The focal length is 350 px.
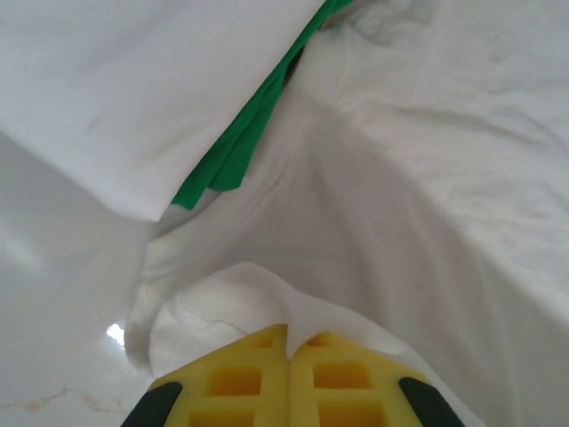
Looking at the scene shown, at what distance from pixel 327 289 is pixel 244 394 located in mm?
152

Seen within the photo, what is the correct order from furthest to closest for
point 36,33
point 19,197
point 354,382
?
point 19,197, point 36,33, point 354,382

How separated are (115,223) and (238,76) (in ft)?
0.427

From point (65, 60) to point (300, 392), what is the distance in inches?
5.70

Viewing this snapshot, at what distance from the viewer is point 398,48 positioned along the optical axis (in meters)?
0.222

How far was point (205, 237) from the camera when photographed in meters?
0.215

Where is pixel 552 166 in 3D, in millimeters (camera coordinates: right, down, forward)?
(177, -30, 228)

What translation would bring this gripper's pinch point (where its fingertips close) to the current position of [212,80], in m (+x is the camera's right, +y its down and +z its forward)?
(-0.029, -0.085, 0.040)

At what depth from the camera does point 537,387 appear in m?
0.227

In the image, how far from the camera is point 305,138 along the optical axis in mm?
218

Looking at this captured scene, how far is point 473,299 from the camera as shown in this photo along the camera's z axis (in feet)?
0.738

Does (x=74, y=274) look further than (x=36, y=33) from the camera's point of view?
Yes

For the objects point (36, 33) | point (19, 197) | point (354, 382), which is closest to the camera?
point (354, 382)

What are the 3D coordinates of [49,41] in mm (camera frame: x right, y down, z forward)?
(-90, -66, 133)

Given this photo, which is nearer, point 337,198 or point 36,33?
point 36,33

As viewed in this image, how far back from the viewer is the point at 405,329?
0.222 meters

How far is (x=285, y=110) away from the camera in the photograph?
0.217m

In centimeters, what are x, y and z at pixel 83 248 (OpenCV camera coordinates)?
(-12.3, 2.2, 21.1)

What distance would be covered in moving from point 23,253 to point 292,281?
0.164 metres

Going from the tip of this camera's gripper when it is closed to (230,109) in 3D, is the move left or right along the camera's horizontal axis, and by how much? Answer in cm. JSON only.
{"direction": "left", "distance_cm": 2.3}

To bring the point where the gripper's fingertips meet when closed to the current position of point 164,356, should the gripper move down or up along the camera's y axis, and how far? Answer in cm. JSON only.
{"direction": "down", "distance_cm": 4.9}

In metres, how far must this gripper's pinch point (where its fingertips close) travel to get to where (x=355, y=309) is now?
0.136

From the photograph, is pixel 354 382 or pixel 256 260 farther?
pixel 256 260

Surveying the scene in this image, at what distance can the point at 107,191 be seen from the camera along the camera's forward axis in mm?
146

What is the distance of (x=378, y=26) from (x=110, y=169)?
0.183 metres

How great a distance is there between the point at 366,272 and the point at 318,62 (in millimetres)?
135

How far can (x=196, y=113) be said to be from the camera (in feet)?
0.447
